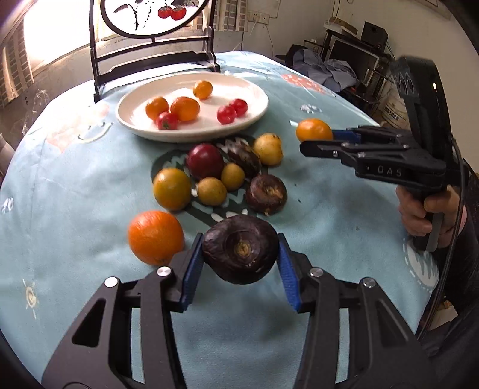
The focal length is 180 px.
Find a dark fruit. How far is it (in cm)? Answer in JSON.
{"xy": [242, 247], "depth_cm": 9.9}
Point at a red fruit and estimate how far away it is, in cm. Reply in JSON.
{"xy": [203, 161], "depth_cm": 18.0}
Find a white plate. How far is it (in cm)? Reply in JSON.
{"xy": [228, 88], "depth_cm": 34.5}
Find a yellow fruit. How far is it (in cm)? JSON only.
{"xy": [172, 185], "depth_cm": 15.4}
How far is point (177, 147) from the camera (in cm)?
22.5
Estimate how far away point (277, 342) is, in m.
0.11
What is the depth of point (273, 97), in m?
0.35
